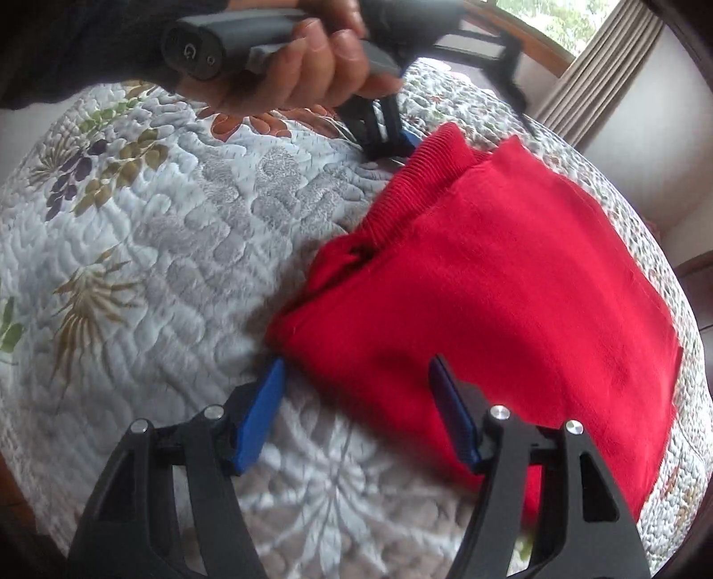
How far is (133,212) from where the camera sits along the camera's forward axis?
0.137 metres

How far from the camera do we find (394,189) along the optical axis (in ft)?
0.433

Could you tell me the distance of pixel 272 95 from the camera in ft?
0.309

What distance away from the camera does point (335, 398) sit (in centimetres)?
11.7

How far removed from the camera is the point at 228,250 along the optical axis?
0.139 meters

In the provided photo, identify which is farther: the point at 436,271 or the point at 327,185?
the point at 327,185

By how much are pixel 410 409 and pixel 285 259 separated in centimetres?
9.7

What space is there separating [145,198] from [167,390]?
13.4 centimetres

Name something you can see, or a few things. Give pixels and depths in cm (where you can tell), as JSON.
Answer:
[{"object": "red knit garment", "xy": [490, 275], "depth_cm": 12.1}, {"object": "curtain", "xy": [592, 66]}, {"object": "floral quilt", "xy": [169, 275], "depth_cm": 12.8}]

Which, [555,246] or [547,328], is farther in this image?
[555,246]

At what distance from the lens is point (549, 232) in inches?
5.42

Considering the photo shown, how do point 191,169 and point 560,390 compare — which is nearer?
point 560,390

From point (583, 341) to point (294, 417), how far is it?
16.0 centimetres

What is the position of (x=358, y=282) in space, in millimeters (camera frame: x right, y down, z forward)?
(0, -4, 122)

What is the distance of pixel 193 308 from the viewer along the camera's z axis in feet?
0.409

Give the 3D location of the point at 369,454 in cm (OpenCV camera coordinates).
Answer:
(0.5, 7.4, 10.9)

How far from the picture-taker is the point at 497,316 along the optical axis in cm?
11.3

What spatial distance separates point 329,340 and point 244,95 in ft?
0.399
